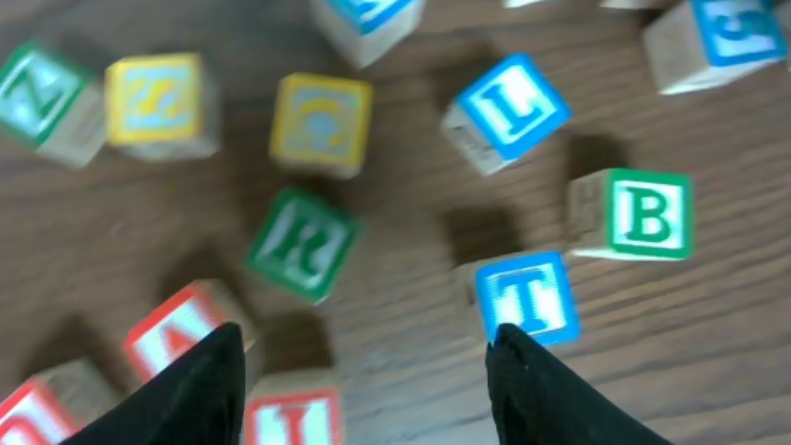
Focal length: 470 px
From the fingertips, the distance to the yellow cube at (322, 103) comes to 9.5 cm.
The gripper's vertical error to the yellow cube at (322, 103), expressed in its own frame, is 2.5 cm up.
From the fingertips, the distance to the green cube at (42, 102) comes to 14.4 cm.
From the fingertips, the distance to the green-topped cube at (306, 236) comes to 6.8 cm.
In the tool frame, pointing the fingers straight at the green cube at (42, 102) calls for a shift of 11.1 cm left and 2.6 cm up.
